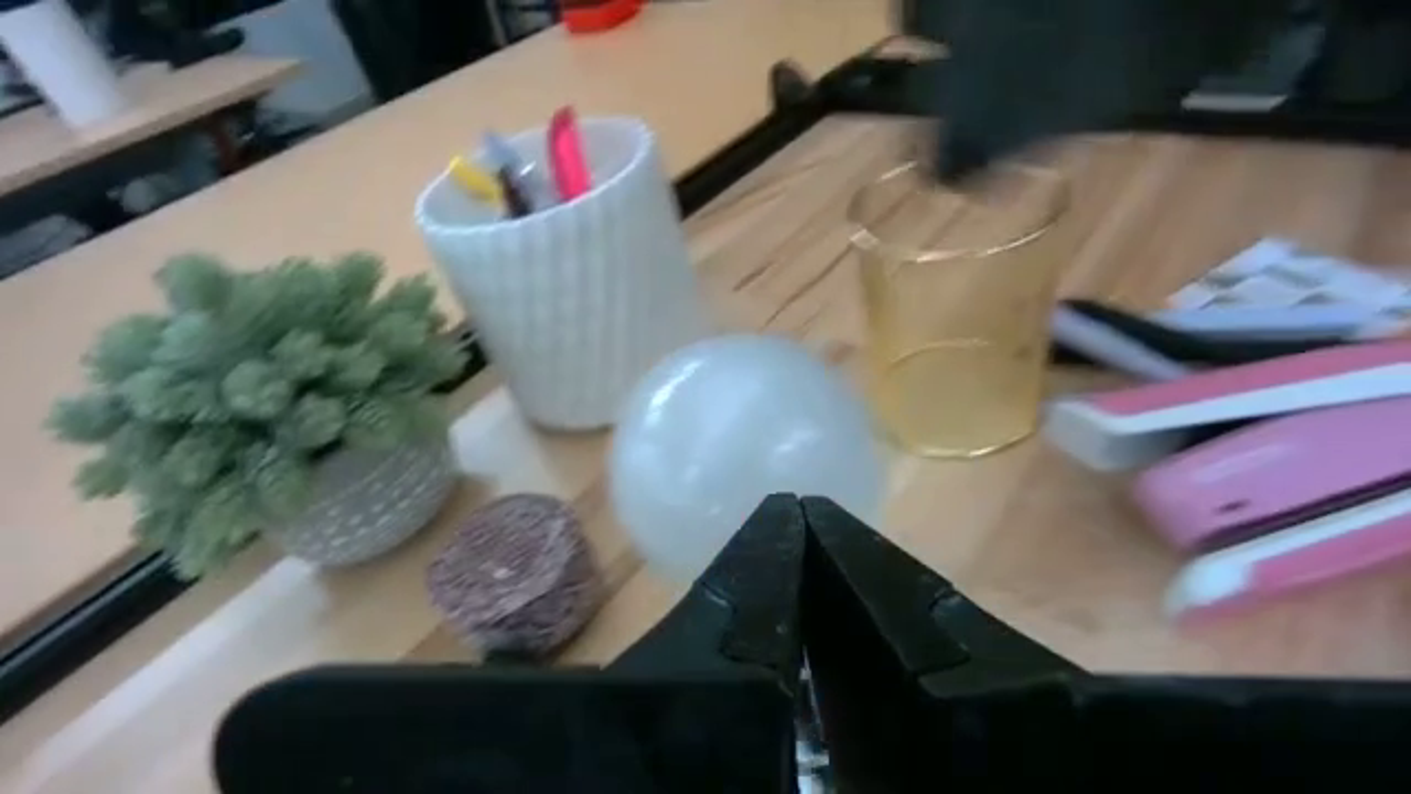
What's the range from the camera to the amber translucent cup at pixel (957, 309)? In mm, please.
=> 270 mm.
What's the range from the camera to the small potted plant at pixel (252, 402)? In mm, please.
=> 246 mm.
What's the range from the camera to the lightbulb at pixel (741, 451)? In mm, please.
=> 144 mm.
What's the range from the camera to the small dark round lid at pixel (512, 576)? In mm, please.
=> 261 mm.
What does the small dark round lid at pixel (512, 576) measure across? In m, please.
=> 0.058 m.
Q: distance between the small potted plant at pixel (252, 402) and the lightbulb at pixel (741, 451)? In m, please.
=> 0.194 m.
